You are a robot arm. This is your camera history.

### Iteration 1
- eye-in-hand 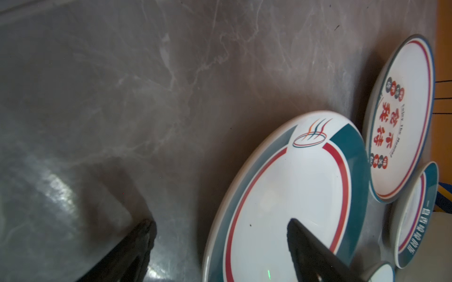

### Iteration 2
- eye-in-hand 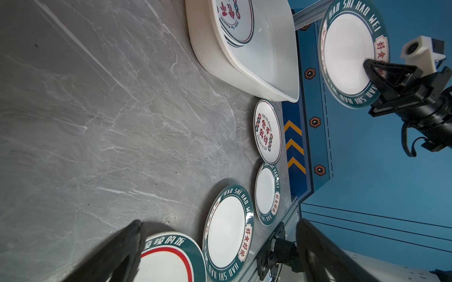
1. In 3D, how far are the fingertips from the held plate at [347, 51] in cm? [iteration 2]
Around 36.4 cm, I'd say.
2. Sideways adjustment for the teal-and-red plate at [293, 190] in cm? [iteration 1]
Maybe 7.0 cm to the right.
